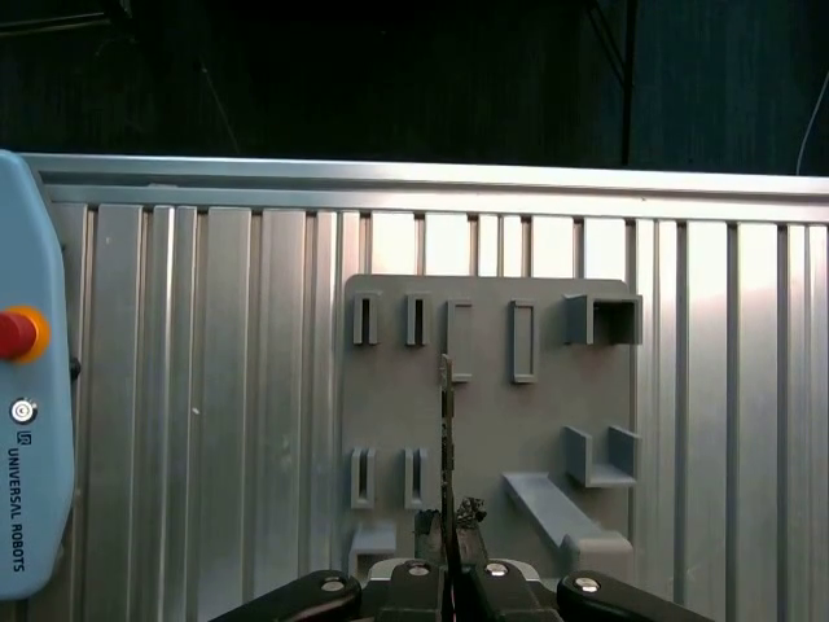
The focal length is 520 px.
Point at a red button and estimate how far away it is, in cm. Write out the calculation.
Pixel: (23, 337)
Opposite edges: (18, 314), (18, 357)
Size in pixels = 357 - 314 = 43 px
Physical size ≈ 2.7 cm
Distance = focal length × physical size / size in pixels = 520 × 2.7 / 43 = 32.7 cm
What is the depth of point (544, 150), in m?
1.181
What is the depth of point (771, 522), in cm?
37.9
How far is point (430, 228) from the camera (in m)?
0.376
